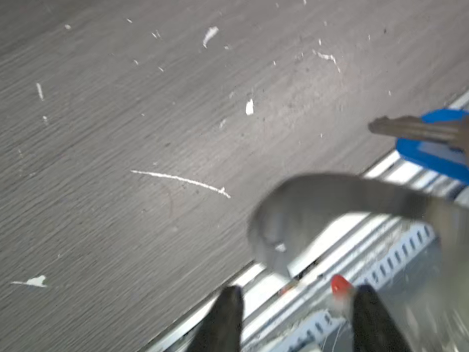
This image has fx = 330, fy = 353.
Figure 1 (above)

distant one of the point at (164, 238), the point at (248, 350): The point at (248, 350)
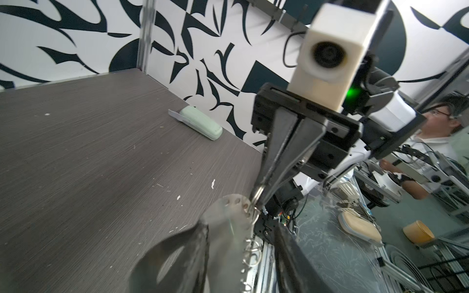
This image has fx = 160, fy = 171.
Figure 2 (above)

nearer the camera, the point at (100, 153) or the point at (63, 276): The point at (63, 276)
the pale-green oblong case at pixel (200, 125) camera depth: 62.4 cm
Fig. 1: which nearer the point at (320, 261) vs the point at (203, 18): The point at (203, 18)
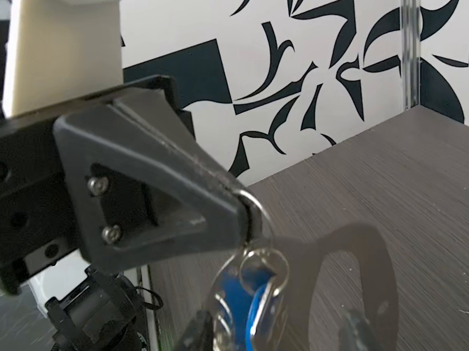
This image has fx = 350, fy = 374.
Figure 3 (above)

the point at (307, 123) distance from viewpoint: 83.3 cm
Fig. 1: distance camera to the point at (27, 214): 26.0 cm
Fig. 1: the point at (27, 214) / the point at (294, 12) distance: 23.1 cm
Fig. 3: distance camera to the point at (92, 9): 14.5 cm
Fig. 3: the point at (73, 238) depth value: 17.0 cm
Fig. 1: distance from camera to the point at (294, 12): 24.6 cm
